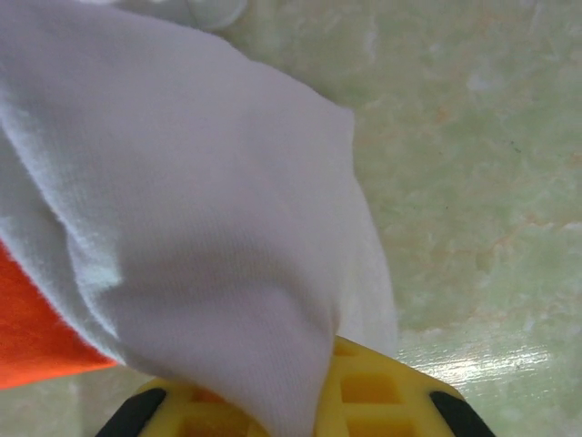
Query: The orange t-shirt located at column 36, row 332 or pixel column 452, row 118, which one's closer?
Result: The orange t-shirt located at column 36, row 332
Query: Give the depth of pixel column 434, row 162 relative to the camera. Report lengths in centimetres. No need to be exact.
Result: 31 cm
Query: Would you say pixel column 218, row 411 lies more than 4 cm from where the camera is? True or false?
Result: True
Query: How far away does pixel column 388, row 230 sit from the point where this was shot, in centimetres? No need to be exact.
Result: 31 cm
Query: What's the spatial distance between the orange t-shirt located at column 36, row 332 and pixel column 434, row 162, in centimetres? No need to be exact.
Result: 32 cm
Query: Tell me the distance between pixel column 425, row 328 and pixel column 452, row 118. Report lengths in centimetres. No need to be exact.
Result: 18 cm
